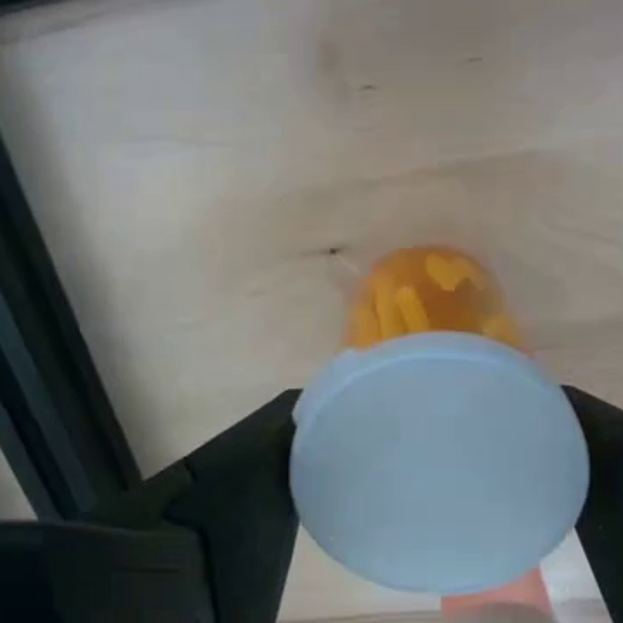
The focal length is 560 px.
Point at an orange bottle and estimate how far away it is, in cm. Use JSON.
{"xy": [424, 301], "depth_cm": 12.5}
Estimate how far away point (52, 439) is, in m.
0.142
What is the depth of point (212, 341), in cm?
15.0
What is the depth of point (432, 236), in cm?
13.7
